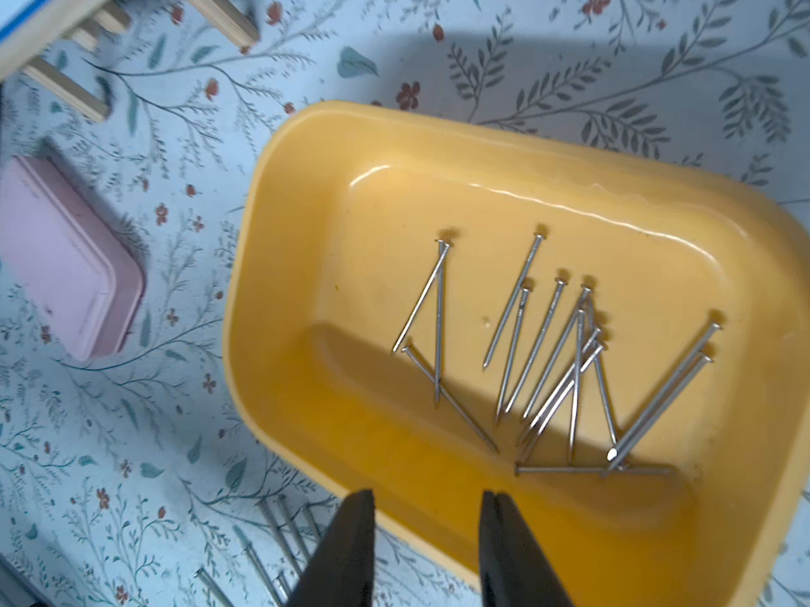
Operator: How much does the wrist need to advance for the fingertips to be even with the box @ [277, 260]? Answer in cm. Return JSON.
Robot: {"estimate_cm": 16.1}
Operator: Compared with the jaws, is the box @ [277, 260] on the left or the right? Return JSON.
Robot: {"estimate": "left"}
